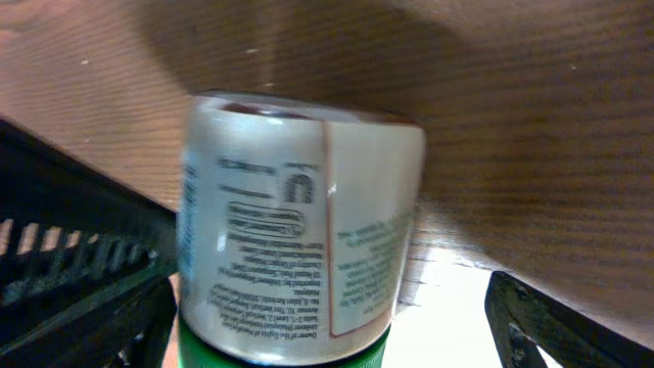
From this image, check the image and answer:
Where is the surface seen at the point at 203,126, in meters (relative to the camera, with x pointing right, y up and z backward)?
(-0.026, 0.012, -0.072)

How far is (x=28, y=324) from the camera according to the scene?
7.8 centimetres

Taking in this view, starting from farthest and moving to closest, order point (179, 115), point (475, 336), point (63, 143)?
point (63, 143)
point (179, 115)
point (475, 336)

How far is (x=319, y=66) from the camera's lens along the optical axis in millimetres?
130

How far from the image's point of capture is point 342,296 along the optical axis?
0.254 ft

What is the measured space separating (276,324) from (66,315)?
5.5 cm

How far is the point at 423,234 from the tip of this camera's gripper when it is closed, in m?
0.04

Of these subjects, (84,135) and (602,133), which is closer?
(602,133)

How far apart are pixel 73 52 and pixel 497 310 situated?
0.27m

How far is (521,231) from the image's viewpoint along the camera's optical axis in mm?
103

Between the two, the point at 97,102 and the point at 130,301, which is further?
the point at 97,102

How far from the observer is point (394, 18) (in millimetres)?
114

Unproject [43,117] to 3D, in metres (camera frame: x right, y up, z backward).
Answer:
(-0.204, 0.047, -0.239)

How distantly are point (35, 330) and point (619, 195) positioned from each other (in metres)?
0.15

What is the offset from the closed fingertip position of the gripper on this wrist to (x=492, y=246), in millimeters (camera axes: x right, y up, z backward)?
(55, 14, -13)

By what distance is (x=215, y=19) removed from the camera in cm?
15.2

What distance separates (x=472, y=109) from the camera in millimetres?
106

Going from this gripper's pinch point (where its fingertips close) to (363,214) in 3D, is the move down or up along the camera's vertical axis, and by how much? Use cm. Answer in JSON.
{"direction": "up", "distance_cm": 2.7}

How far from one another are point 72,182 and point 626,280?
146mm

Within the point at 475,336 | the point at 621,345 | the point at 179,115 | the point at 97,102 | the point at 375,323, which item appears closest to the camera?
the point at 621,345

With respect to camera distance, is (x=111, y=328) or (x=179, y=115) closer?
(x=111, y=328)

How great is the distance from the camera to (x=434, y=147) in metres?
0.11

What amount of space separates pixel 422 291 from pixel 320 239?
6.6 cm

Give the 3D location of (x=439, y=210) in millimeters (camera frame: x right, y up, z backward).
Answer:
(40, -10, -114)

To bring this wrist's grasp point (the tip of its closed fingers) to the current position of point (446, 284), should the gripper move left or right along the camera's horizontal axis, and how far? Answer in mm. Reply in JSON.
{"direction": "right", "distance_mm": 43}

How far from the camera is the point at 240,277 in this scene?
0.240 ft
